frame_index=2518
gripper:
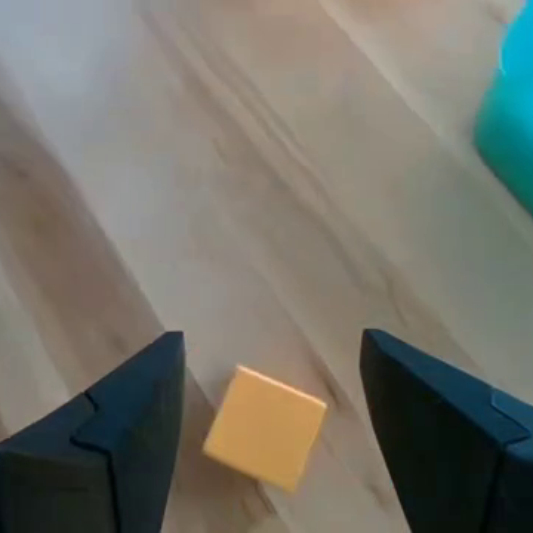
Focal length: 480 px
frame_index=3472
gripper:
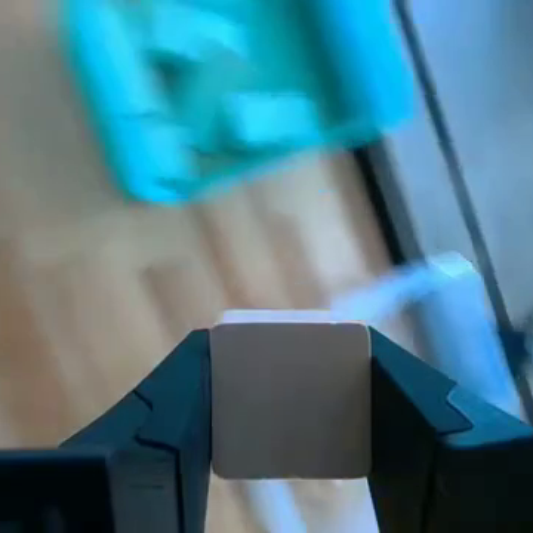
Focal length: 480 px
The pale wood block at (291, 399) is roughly 2.8 centimetres across.
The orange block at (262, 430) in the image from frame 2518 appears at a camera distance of 14.7 centimetres.
